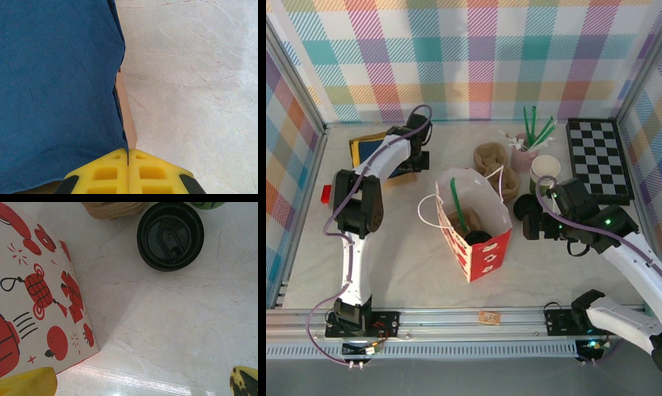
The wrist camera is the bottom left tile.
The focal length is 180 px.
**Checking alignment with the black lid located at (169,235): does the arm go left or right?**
The black lid located at (169,235)? right.

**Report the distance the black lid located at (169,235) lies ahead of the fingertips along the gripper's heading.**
It's 20.4 centimeters.

